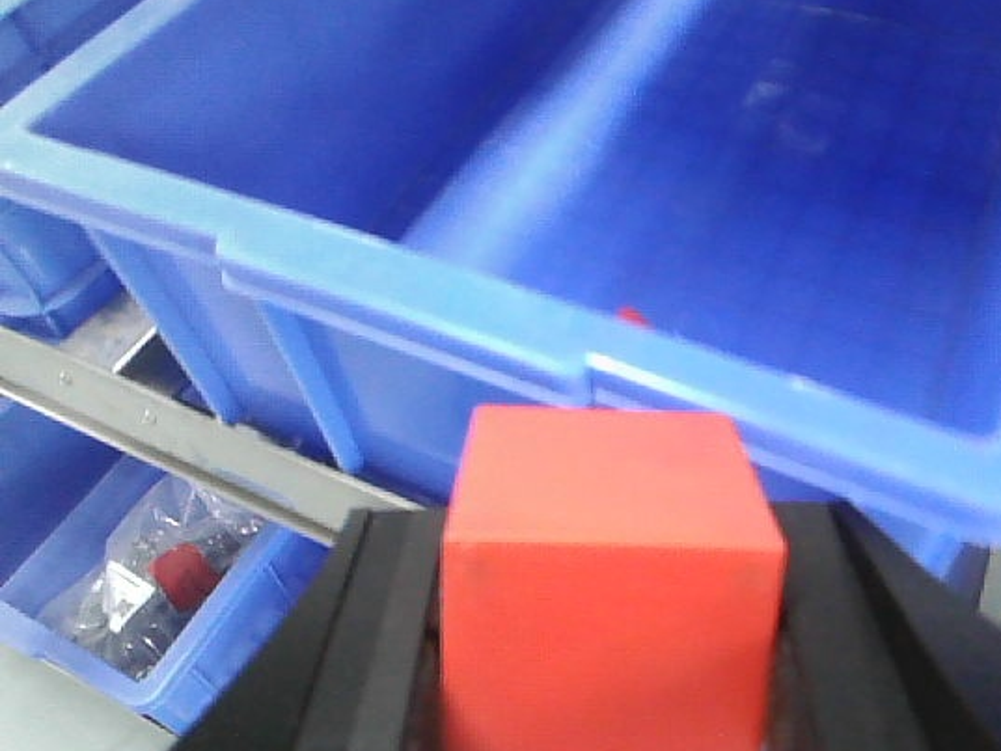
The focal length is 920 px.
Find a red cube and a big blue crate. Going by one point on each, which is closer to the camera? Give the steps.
Red cube: at (616, 548), depth ≈ 8.8 cm
Big blue crate: at (386, 153), depth ≈ 51.0 cm
Depths: 8.8 < 51.0
Closer: red cube
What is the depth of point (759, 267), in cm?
48.7
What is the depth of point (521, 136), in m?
0.56
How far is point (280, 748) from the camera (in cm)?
7.3
